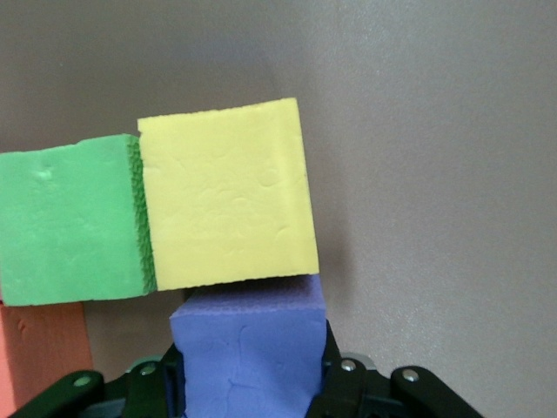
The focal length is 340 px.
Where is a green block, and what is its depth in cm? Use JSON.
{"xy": [76, 243], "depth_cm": 12.6}
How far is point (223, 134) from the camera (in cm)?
12.1
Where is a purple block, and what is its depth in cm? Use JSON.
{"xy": [250, 337], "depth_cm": 12.2}
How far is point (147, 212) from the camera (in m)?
0.124
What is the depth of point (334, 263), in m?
0.180
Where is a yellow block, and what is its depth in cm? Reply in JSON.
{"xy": [227, 191], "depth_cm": 12.1}
